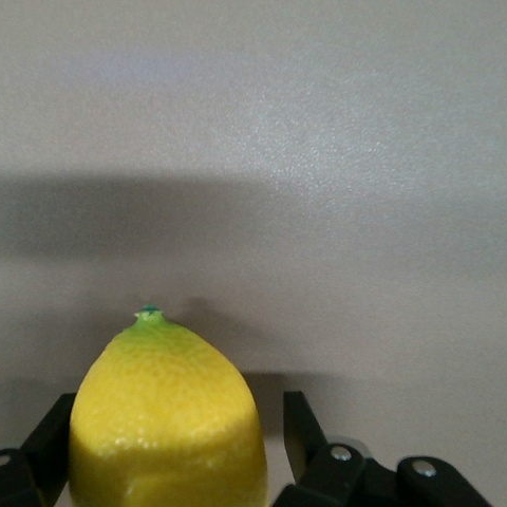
teleop check: sideways distance from claw to the lemon at (165, 418)? Reply in plain English.
Centering the tool tip on the lemon at (165, 418) calls for a sideways translation of 0.2 cm left.
